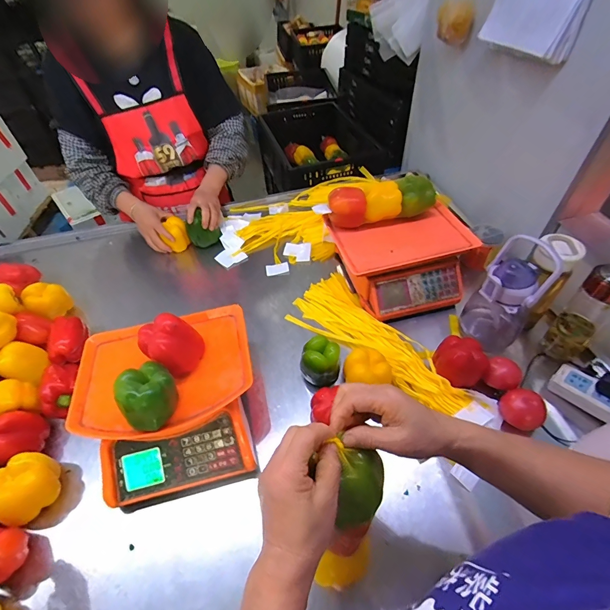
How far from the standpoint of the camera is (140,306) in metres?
1.095

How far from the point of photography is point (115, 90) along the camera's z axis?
2.926ft

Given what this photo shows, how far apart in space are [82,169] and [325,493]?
3.578ft

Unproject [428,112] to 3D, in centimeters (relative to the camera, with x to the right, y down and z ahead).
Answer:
(44.9, -69.9, 122.7)

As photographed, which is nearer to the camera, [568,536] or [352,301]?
[568,536]

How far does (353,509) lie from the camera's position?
35.3 centimetres

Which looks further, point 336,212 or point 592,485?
point 336,212

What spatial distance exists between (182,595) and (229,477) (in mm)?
157

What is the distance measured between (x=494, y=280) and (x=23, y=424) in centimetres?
86.3

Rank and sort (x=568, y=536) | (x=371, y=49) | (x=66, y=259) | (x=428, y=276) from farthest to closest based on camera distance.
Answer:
(x=371, y=49) → (x=66, y=259) → (x=428, y=276) → (x=568, y=536)

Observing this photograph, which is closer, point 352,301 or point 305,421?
point 305,421

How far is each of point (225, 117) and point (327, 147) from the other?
97.5 centimetres

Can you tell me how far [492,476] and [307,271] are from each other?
663mm

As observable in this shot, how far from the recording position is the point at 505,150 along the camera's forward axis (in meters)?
1.059

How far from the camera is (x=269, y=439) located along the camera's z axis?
617mm

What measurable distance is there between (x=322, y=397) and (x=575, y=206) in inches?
40.93

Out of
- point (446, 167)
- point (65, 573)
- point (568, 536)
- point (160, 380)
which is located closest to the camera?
point (568, 536)

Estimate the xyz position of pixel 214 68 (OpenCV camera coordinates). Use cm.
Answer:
(-26.4, -69.2, 98.7)

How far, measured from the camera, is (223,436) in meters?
0.557

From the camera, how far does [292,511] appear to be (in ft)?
0.944

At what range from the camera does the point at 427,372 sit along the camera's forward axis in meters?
0.652

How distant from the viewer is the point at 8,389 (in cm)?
63.7

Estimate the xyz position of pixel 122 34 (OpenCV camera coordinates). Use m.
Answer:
(-0.453, -0.672, 0.838)
